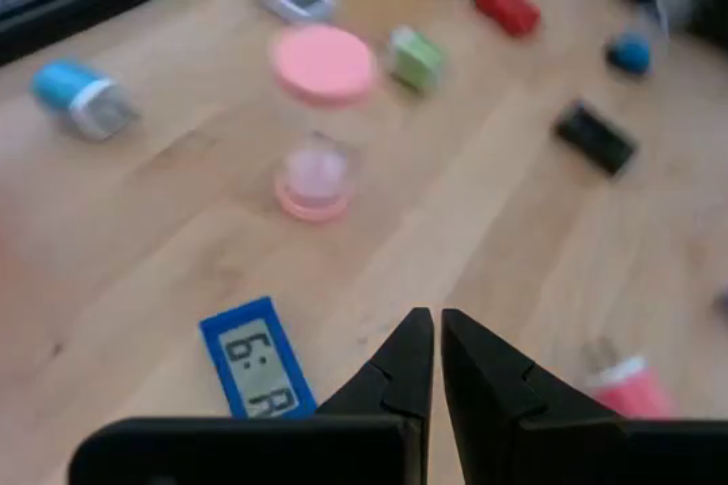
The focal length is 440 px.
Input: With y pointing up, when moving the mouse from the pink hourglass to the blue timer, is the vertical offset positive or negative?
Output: negative
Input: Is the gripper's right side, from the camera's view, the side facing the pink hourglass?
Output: no
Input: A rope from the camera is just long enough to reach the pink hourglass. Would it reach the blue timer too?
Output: yes
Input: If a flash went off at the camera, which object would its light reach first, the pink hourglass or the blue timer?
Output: the blue timer
